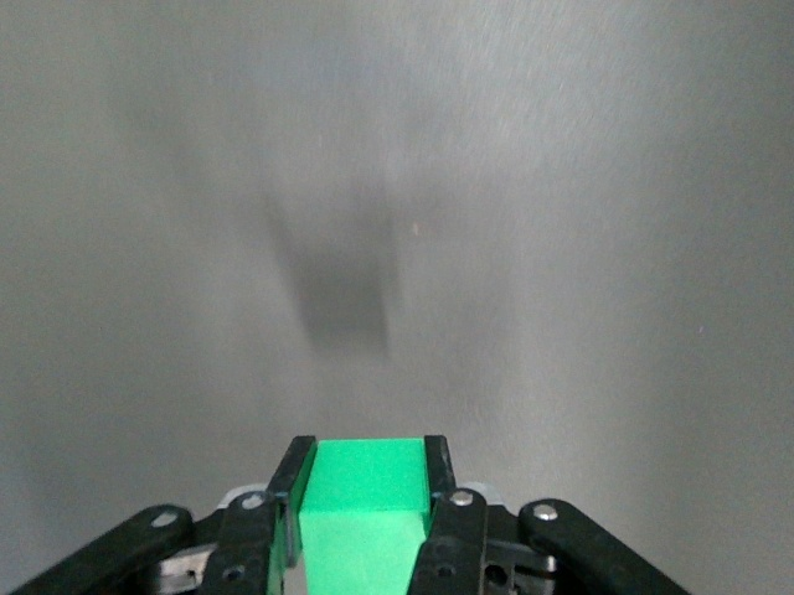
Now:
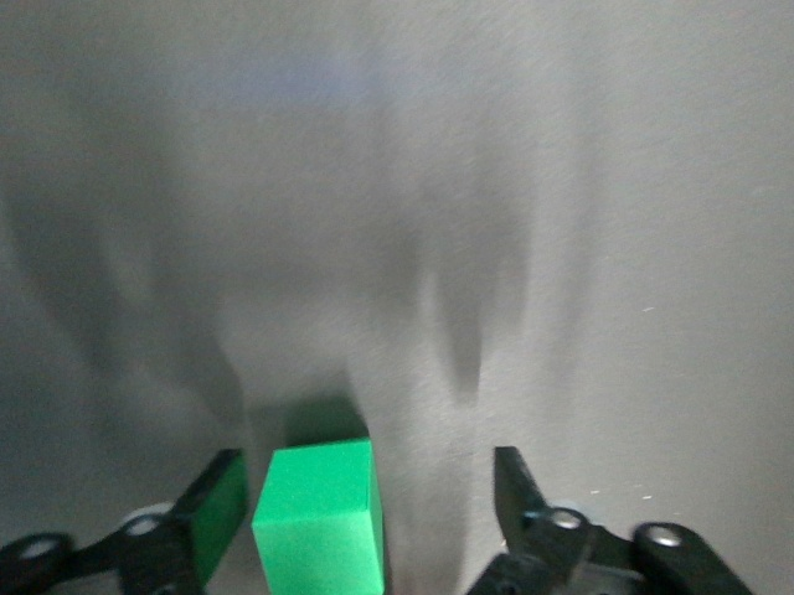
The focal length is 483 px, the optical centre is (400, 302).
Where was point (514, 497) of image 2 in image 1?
on the gripper
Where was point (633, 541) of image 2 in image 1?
on the gripper
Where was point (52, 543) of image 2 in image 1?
on the gripper
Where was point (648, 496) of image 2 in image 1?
out of view
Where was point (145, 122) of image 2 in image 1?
out of view
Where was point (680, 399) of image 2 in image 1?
out of view
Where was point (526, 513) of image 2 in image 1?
on the gripper
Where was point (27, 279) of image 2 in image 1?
out of view
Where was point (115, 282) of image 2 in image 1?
out of view
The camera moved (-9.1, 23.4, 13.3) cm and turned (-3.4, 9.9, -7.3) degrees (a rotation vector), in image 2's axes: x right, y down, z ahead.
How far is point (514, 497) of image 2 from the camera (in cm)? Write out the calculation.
Match in image 1: it moves with the camera, so can't triangulate
Depth ~ 12.3 cm
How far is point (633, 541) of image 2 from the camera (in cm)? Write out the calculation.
Match in image 1: it moves with the camera, so can't triangulate
Depth ~ 10.0 cm
